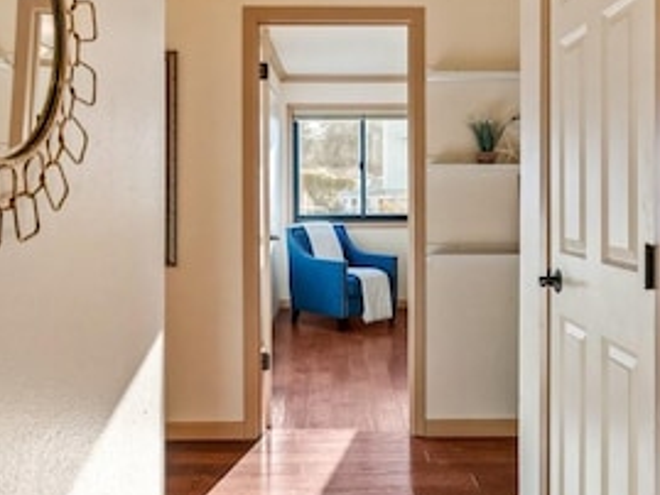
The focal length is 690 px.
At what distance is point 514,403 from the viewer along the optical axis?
3454 millimetres

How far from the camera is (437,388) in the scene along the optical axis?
11.3ft

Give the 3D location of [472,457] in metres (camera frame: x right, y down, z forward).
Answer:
(0.65, 0.94, 3.23)

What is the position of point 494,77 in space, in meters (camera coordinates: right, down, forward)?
(0.81, -0.85, 3.34)

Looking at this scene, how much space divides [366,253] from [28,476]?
565 cm

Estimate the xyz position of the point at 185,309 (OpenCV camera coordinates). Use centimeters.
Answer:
(-71, 30, 346)

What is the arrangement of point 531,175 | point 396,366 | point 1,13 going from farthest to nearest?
point 396,366 → point 531,175 → point 1,13

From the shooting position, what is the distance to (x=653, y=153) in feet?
4.60

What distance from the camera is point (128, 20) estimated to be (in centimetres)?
200

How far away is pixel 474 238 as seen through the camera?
3.43 m

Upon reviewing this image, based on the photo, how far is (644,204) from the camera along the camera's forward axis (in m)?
1.47

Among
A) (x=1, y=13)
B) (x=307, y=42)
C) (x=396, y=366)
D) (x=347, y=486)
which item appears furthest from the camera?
(x=307, y=42)

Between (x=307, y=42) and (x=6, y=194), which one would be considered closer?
(x=6, y=194)

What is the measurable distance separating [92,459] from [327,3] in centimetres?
238

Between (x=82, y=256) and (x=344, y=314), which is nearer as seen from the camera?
(x=82, y=256)

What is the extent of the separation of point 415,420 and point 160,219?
5.77 feet

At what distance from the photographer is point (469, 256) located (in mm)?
3422

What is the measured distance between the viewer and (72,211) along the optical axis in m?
1.63

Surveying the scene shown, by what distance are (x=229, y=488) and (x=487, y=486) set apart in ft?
3.47

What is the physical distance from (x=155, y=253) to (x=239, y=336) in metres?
1.24

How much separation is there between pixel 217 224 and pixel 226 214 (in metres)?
0.07

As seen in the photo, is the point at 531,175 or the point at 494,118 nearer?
the point at 531,175

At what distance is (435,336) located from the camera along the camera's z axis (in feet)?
11.3
